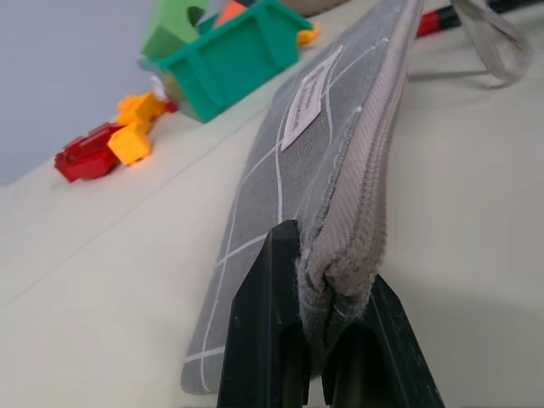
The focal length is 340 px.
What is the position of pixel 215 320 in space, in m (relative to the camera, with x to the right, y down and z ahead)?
(-0.021, 0.044, 0.129)

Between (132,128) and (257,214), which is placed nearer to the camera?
(257,214)

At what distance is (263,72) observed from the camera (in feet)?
1.28

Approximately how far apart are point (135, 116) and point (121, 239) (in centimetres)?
23.4

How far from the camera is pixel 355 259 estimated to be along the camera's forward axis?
5.9cm

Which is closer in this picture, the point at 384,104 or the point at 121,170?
the point at 384,104

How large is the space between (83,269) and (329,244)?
23.8 centimetres

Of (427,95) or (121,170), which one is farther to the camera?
(121,170)

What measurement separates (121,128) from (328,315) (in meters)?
0.39

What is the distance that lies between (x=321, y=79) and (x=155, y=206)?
6.96 inches

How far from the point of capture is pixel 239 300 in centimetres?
6.6

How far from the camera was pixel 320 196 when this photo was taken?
0.07 meters

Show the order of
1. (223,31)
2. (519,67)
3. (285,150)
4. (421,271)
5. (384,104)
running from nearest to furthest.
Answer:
1. (384,104)
2. (421,271)
3. (285,150)
4. (519,67)
5. (223,31)

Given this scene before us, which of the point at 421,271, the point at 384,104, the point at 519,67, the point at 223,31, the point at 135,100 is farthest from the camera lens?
the point at 135,100

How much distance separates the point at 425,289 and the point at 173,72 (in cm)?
31.9

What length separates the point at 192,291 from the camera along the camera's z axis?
0.560 ft

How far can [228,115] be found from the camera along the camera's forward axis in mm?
370

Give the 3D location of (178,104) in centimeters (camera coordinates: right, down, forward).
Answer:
(-11.7, -12.9, 42.5)

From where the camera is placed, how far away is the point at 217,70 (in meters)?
0.36

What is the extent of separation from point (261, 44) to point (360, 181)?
1.164 feet

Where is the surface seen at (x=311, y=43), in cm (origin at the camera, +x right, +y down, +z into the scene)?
(5.2, -21.3, 43.9)

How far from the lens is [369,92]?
3.33 inches

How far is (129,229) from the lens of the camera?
0.857 feet
